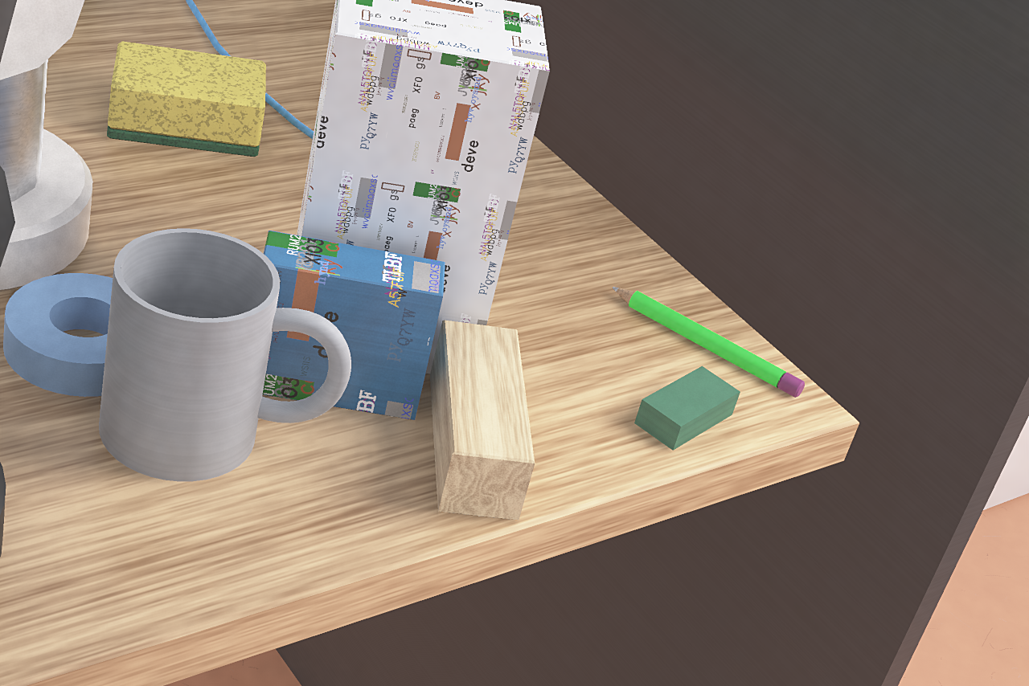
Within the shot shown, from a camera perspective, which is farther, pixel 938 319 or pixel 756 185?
pixel 756 185

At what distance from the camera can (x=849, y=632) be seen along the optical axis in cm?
113.3

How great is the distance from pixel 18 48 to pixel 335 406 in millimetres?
218

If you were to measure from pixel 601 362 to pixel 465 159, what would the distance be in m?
0.161

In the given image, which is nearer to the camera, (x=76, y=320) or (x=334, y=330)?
(x=334, y=330)

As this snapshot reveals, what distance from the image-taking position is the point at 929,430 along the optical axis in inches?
41.07

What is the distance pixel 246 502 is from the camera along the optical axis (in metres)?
0.762

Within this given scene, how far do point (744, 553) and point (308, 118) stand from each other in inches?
16.80

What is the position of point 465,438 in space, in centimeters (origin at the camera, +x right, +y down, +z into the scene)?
(-2.2, 4.2, 77.3)

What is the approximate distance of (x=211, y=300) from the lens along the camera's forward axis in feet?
2.585

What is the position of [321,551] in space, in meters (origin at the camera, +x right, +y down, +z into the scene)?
(-0.083, 0.089, 0.747)

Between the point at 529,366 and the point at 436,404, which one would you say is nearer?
the point at 436,404

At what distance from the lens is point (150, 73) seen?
981 millimetres

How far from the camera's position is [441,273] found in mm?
806

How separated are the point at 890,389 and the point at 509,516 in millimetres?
363

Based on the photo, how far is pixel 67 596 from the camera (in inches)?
27.38

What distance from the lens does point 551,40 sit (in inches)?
49.79
